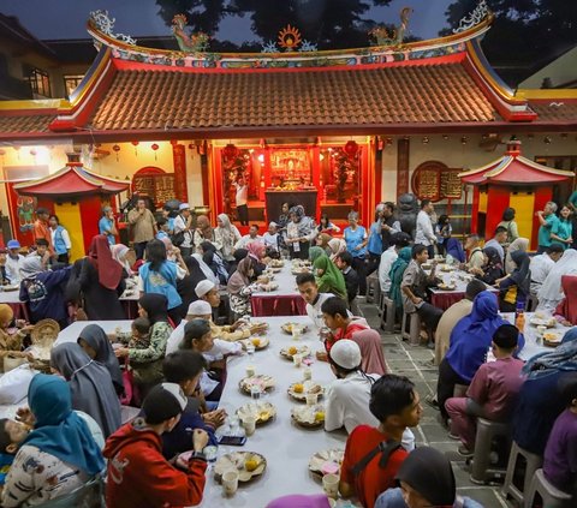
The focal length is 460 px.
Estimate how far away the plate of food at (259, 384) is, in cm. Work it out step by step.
Endpoints: (238, 387), (274, 380)
Actual span ≈ 33.0 cm
Span in the image = √((274 − 238)² + (387 − 380)²) = 37 px
Distance from the camera = focal length × actual span ÷ span in the image = 460 × 33.0 ÷ 37 = 410.3 cm
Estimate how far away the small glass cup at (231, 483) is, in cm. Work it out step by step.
Endpoints: (230, 470), (230, 497)
Actual span ≈ 16.6 cm
Span in the image = 497 − 470 = 27 px
Distance from the camera = focal length × actual span ÷ span in the image = 460 × 16.6 ÷ 27 = 282.8 cm
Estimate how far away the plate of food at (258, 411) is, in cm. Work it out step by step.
Endpoints: (237, 416), (275, 411)
Actual span ≈ 31.4 cm
Span in the image = √((275 − 237)² + (416 − 411)²) = 38 px
Distance from the camera = focal length × actual span ÷ span in the image = 460 × 31.4 ÷ 38 = 380.1 cm
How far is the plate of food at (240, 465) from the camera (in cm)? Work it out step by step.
Endpoints: (213, 466), (266, 466)
Actual span ≈ 35.3 cm
Span in the image = 266 − 213 = 53 px
Distance from the camera = focal length × actual span ÷ span in the image = 460 × 35.3 ÷ 53 = 306.4 cm
